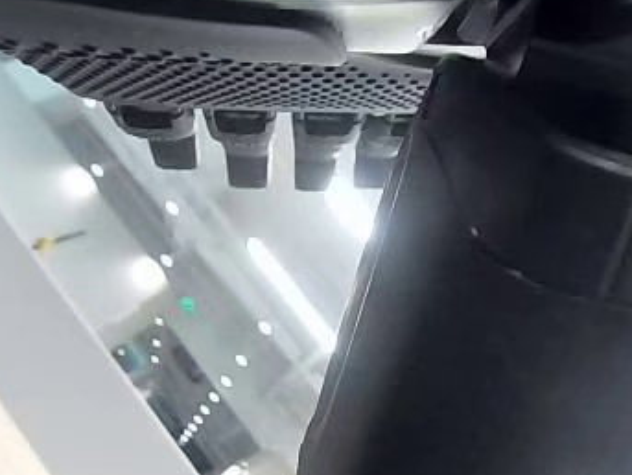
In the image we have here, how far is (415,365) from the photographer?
50 mm

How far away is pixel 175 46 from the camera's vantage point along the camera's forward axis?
0.204ft

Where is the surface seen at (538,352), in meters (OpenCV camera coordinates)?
(0.019, 0.010, 0.046)

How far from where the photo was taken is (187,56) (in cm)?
6.6

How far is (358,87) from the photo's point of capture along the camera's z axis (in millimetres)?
91

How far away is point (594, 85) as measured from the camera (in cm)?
4.4

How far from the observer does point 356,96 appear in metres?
0.10

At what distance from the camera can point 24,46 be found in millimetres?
64

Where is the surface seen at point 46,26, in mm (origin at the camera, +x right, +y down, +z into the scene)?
(-27, -21, 58)

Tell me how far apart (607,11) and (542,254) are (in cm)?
2.1

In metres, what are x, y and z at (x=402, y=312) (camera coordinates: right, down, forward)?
(0.008, 0.007, 0.051)

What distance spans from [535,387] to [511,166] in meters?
0.02

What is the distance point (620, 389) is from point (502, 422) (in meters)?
0.01

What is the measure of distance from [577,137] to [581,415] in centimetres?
2.3

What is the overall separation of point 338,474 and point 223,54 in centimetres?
4.8

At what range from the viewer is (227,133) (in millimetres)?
144

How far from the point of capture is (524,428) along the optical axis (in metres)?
0.05

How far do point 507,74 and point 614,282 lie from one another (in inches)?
0.76
